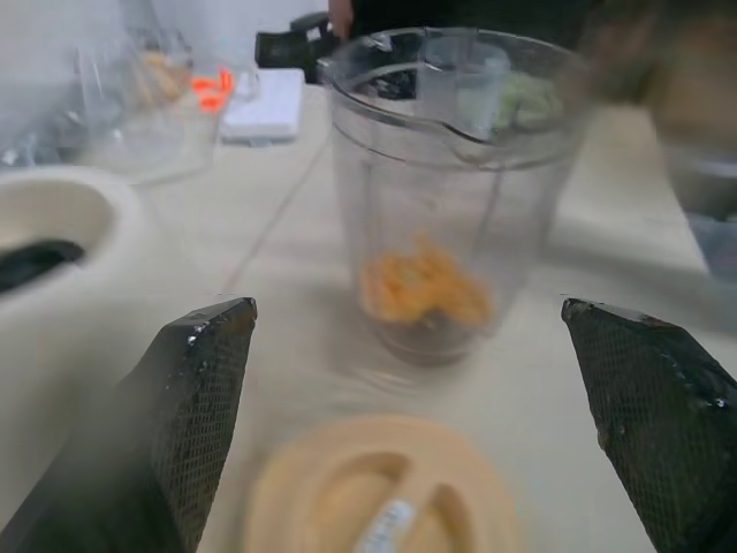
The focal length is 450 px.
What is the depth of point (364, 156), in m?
0.188
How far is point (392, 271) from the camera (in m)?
0.231
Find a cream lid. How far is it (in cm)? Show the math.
Location: (387, 483)
Edges: (256, 484), (502, 484)
Size in the image = 502 - 256 = 246 px
Physical size ≈ 11.9 cm
Depth = focal length · physical size / size in the image = 450 · 11.9 / 246 = 21.8 cm
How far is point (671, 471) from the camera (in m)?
0.065
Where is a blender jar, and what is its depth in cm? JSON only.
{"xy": [454, 150], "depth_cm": 16.4}
